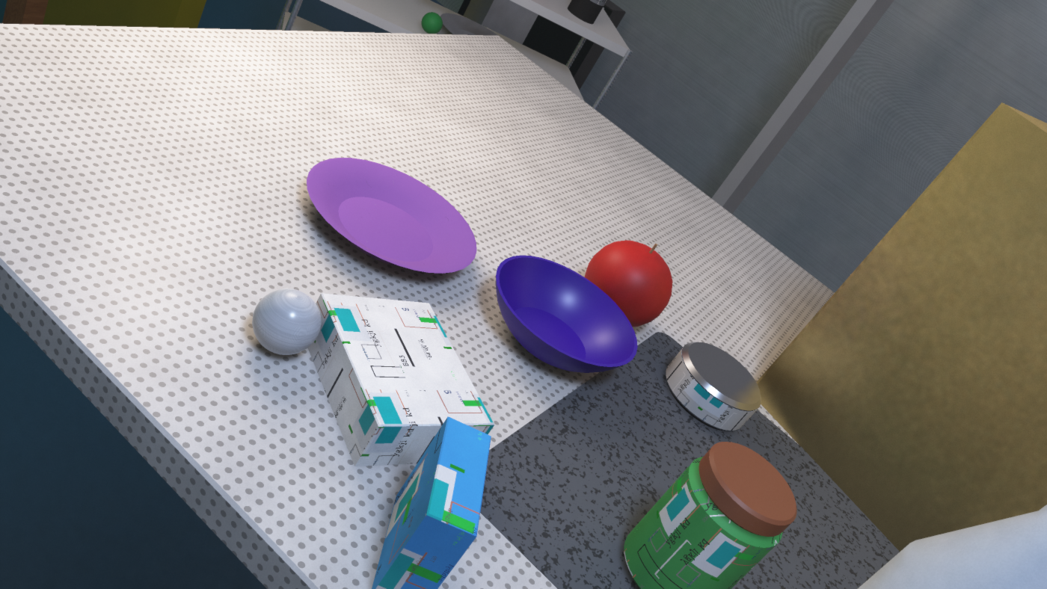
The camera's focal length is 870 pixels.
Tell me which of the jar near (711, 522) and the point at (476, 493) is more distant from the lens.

jar near (711, 522)

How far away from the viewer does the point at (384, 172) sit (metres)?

0.789

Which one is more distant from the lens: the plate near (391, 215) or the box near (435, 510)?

plate

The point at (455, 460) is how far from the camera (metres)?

0.460

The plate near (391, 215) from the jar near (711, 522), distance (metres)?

0.394

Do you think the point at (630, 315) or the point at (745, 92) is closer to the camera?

point at (630, 315)

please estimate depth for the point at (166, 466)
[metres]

0.478

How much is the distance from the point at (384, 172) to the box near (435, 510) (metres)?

0.432

